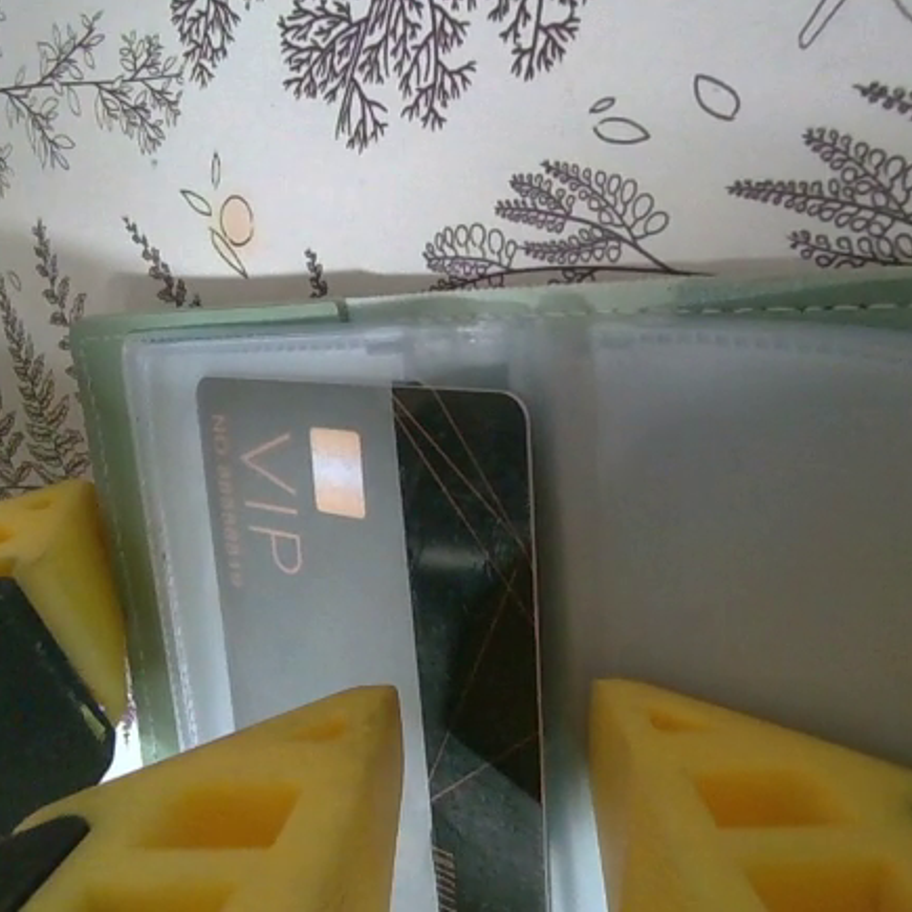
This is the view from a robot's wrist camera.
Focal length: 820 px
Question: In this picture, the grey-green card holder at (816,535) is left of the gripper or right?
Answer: right

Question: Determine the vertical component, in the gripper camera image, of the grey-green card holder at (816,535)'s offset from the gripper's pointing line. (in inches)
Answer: 1.1 inches up

